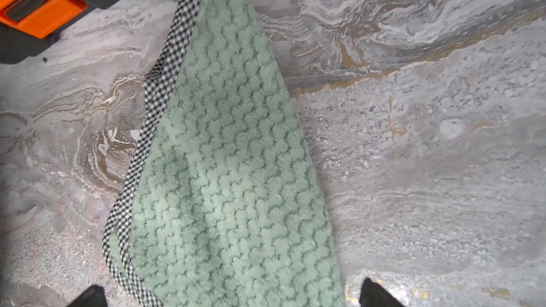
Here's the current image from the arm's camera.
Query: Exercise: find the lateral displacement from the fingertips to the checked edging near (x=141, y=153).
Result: 5.9 cm to the left
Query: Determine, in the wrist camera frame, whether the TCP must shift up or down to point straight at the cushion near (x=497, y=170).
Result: no cushion in view
